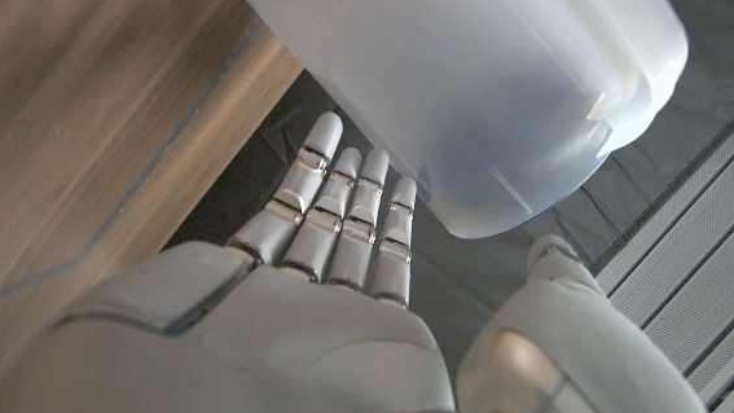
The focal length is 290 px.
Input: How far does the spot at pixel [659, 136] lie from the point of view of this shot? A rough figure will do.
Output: 68 centimetres.
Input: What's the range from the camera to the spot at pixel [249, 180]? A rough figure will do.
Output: Estimated at 61 centimetres.
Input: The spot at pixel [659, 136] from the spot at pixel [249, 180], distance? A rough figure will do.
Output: Estimated: 98 centimetres.
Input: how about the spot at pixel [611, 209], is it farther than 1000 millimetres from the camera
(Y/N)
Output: N
